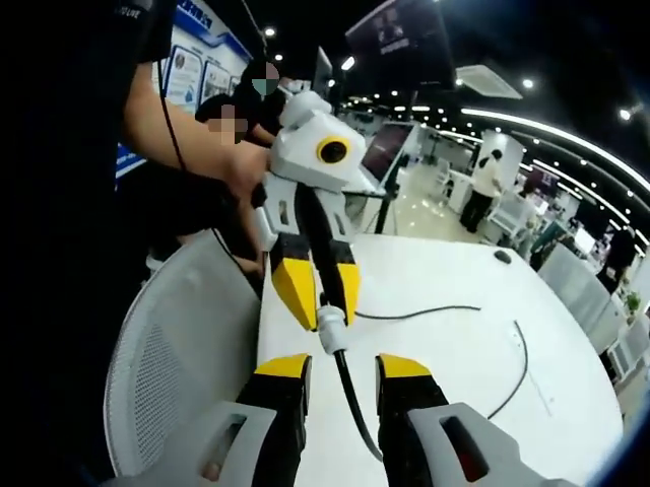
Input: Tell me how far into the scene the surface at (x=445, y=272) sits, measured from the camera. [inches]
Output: About 23.5 inches.
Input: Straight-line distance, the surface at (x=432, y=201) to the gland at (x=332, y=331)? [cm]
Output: It comes to 453.5 centimetres.
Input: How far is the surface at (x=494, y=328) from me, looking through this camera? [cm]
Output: It's roughly 41.6 centimetres from the lens.
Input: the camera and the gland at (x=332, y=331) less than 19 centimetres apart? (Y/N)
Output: Y
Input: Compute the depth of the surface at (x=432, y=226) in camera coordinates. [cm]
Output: Roughly 293.9 centimetres from the viewpoint.
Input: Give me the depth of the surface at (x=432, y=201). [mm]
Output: It's 4038 millimetres away.
